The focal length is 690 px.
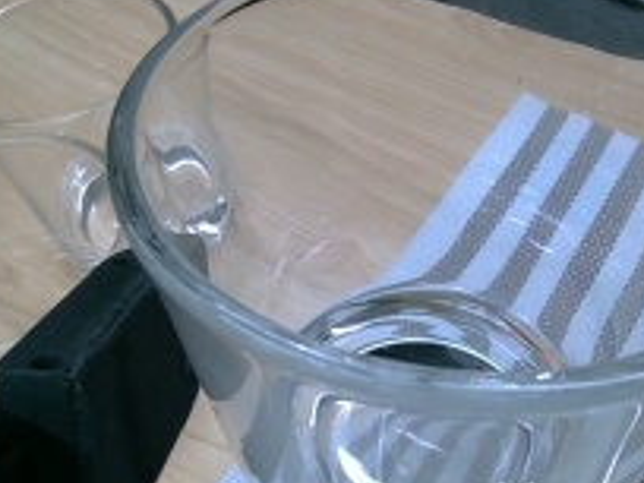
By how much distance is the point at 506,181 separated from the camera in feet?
0.349

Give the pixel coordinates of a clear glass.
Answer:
(468, 323)

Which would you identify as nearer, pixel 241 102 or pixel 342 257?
pixel 241 102

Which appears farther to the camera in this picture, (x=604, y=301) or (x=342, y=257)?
(x=342, y=257)

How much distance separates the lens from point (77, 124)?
0.665 ft

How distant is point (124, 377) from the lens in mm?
73

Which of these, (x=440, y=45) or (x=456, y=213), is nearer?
(x=440, y=45)

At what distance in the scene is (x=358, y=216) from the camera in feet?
0.389

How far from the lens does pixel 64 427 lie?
65mm

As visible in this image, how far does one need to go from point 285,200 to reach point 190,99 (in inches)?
1.07

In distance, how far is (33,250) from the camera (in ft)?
0.803

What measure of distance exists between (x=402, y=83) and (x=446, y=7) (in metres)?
0.012

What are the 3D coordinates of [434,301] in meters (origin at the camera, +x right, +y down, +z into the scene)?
(0.022, 0.012, 0.132)

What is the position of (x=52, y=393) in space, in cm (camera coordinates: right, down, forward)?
(-2.4, 1.4, 6.4)

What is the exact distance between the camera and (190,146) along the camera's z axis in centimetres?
8.5

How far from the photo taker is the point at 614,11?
86mm

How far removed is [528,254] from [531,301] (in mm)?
11

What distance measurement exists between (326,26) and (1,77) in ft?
0.608
